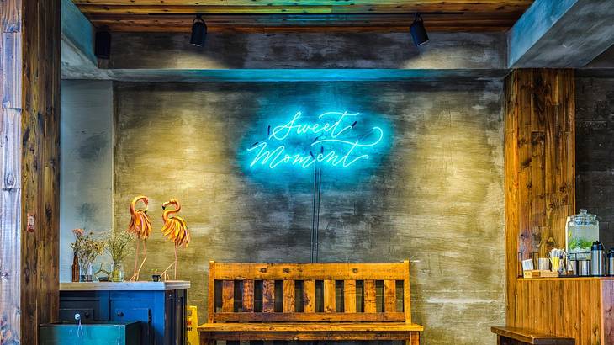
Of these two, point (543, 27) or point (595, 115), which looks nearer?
point (543, 27)

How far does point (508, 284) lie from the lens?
26.2ft

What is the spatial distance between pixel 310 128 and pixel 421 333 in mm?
2352

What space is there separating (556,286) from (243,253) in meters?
3.23

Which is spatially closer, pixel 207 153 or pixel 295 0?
pixel 295 0

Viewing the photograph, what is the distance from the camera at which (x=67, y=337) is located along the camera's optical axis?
5195 millimetres

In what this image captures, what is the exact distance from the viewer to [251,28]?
770cm

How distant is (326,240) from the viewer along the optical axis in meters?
8.18

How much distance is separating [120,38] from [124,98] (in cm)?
72

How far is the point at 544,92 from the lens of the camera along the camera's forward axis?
782cm

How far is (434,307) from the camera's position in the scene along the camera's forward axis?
810 centimetres

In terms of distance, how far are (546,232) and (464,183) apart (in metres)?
0.98

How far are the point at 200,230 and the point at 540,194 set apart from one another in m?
3.37

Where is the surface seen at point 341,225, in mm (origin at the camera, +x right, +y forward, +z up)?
(346, 8195, -543)

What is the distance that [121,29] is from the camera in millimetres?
7766

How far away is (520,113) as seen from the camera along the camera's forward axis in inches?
308

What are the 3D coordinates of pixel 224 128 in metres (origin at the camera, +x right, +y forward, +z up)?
(-0.84, 8.28, 0.45)

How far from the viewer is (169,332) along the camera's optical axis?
237 inches

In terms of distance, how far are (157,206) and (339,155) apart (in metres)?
1.93

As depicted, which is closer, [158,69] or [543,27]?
[543,27]

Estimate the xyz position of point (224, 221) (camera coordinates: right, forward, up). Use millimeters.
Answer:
(-835, 8211, -501)
